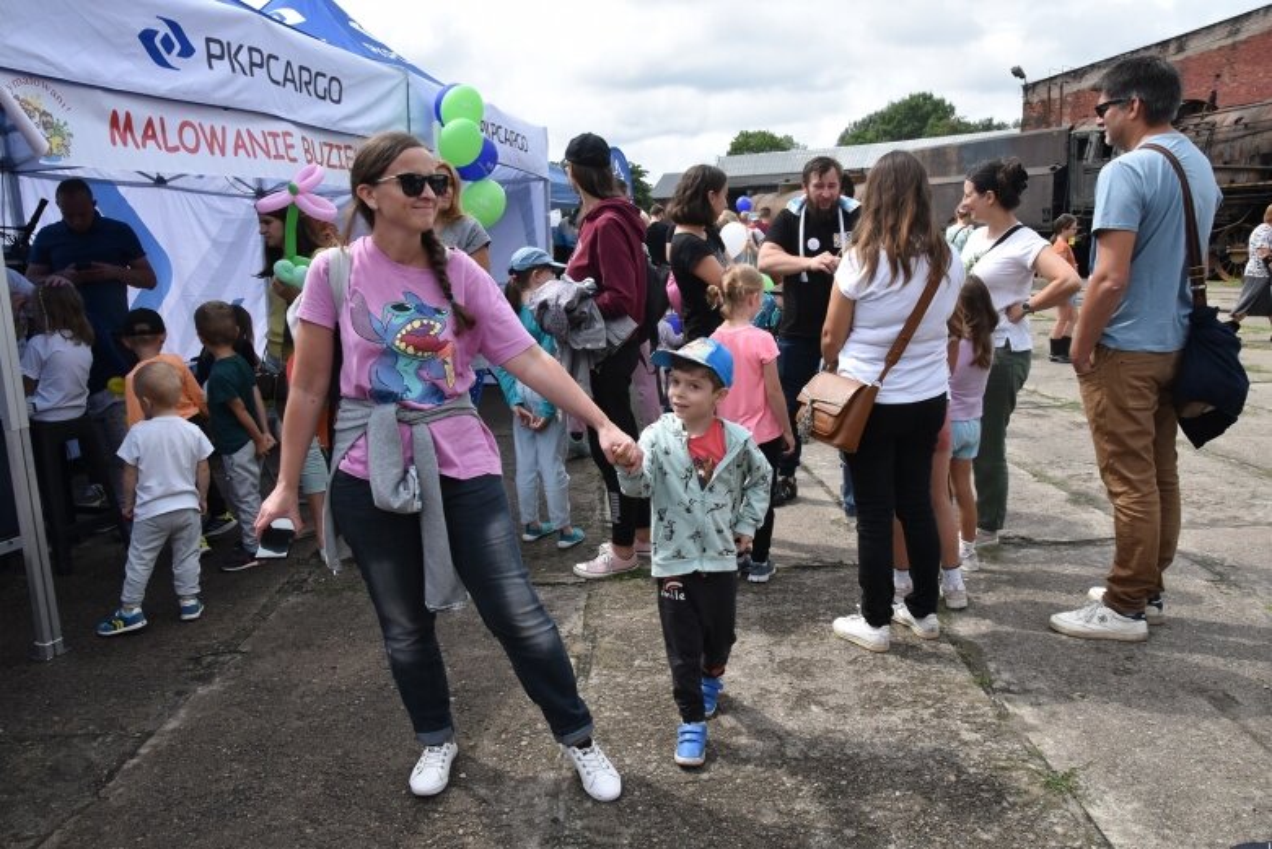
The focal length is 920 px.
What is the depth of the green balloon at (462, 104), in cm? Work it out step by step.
Endpoints: (440, 104), (484, 104)
Real size: about 31.1 cm
Apparent size = 484 - 440 = 44 px
Depth = focal length * real size / apparent size = 920 * 31.1 / 44 = 650.3 cm
